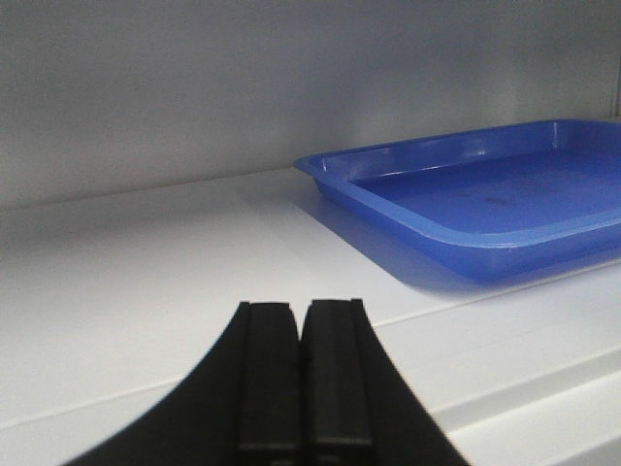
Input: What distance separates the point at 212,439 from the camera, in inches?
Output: 2.7
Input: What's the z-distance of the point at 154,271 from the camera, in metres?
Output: 0.303
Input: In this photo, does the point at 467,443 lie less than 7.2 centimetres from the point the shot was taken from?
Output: Nope
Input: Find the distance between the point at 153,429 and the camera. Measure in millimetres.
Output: 70
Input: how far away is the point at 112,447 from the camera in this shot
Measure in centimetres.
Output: 6.6
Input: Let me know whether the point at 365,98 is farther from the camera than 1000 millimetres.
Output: Nope
